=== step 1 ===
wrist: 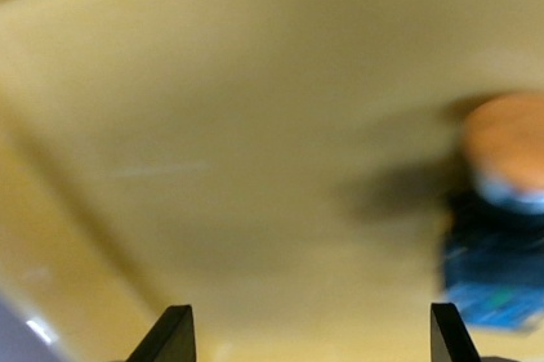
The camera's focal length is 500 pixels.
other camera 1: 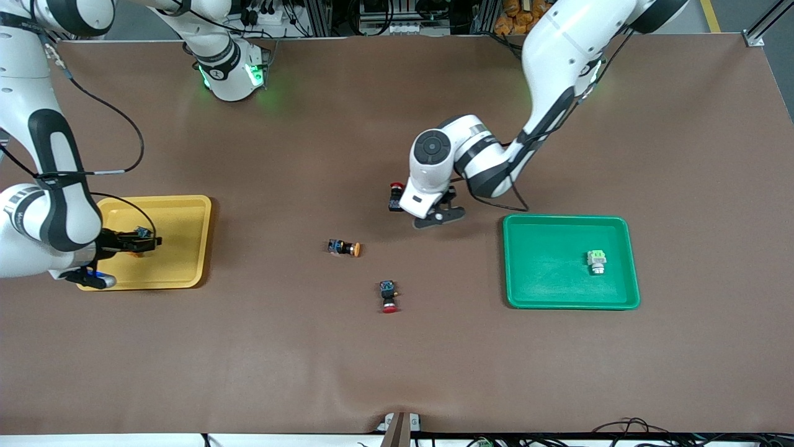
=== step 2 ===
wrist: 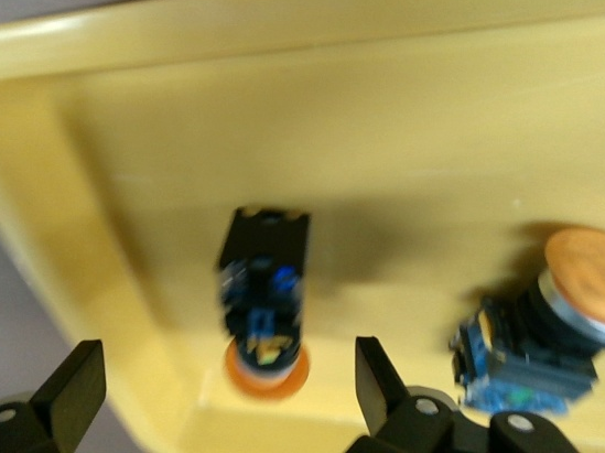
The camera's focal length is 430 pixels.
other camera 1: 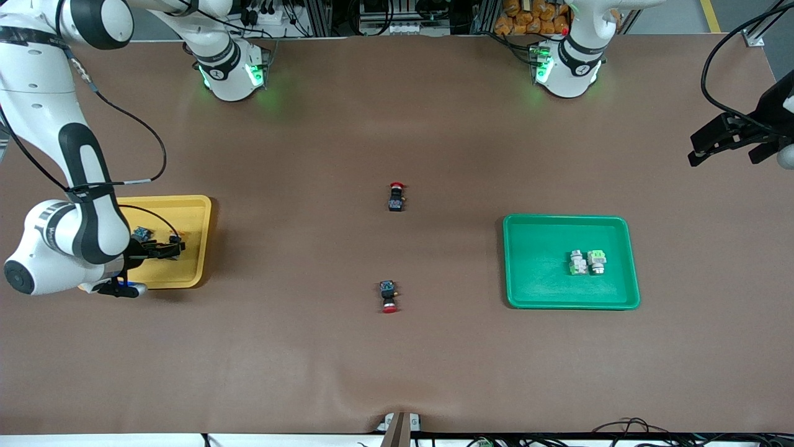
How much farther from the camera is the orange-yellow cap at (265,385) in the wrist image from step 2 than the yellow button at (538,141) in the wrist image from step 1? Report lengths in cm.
3
